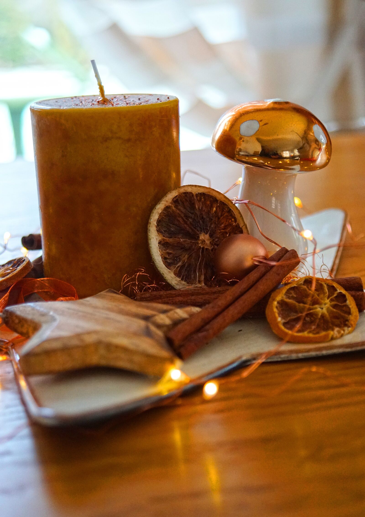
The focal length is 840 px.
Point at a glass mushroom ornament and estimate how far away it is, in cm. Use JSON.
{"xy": [273, 162], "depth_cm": 41.8}
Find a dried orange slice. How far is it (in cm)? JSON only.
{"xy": [191, 233], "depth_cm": 42.2}
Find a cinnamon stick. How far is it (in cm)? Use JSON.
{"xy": [230, 307], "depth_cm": 37.0}
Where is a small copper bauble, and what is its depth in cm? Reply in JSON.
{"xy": [238, 256], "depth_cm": 39.9}
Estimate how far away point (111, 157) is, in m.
0.399
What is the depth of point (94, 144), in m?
0.396
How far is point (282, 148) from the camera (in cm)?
41.6
